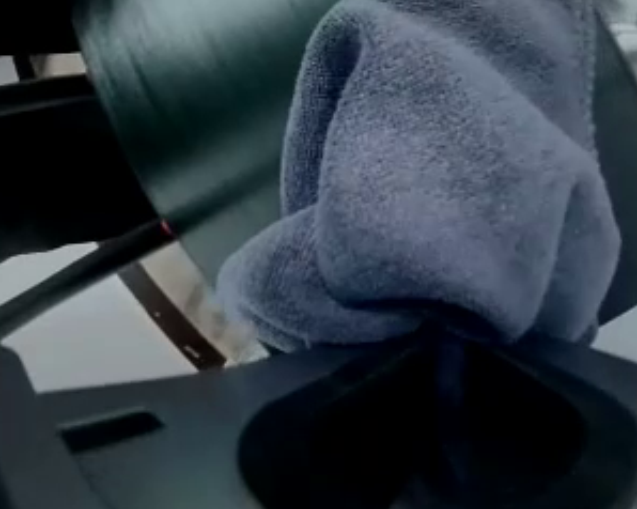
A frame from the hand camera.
bunched grey-blue cloth position in the image:
(x=447, y=155)
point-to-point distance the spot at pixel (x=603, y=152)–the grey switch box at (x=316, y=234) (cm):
Not in view
